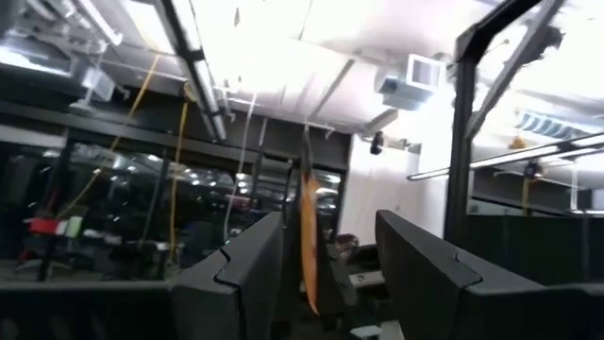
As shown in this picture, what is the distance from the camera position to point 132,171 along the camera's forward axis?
181.68 inches

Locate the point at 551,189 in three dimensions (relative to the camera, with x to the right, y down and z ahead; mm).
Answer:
(4008, 264, 4887)

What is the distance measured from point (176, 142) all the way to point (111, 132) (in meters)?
0.980

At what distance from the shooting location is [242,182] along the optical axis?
4.812 m

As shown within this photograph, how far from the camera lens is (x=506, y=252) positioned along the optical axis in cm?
235.9

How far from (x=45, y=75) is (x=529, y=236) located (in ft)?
18.707

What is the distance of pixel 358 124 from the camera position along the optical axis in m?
4.743

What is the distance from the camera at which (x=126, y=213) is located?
4443 millimetres

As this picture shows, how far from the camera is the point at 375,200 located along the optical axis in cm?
488.5

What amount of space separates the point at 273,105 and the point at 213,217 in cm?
189.8

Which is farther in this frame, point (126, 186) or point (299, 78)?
point (126, 186)

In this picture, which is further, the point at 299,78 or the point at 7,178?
the point at 7,178

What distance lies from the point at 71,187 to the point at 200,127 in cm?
204.7

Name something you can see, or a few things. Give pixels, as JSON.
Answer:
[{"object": "sachet", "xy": [309, 237]}]

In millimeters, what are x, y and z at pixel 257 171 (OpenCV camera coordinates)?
(-744, -26, 4855)

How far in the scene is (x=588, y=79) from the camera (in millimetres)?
2702

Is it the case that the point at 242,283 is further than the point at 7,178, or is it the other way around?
the point at 7,178

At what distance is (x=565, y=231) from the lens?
6.576ft
